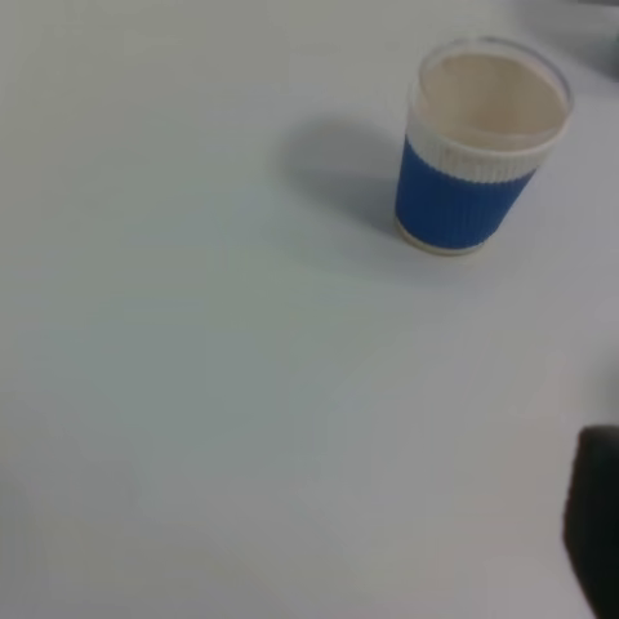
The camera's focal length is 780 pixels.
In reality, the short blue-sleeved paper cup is 0.062 m wide.
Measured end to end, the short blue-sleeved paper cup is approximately 0.107 m.
